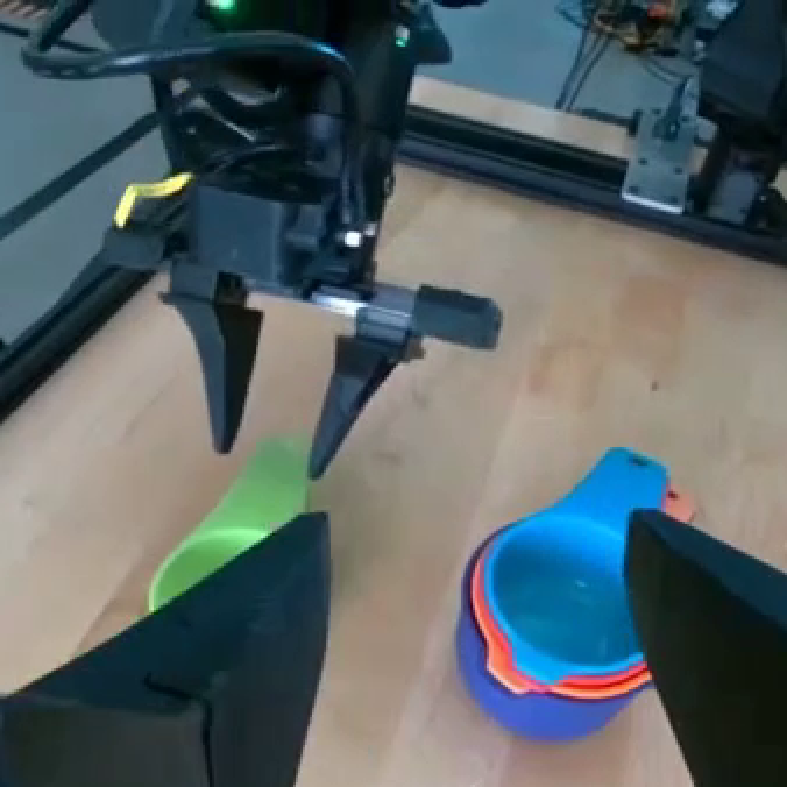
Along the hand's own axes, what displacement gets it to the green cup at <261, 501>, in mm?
80mm left; 97mm down; 221mm forward
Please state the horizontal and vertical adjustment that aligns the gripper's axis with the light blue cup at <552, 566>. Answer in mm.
48mm right; 105mm down
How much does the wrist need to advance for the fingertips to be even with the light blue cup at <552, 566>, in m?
0.177m
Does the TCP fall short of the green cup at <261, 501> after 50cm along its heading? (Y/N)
N
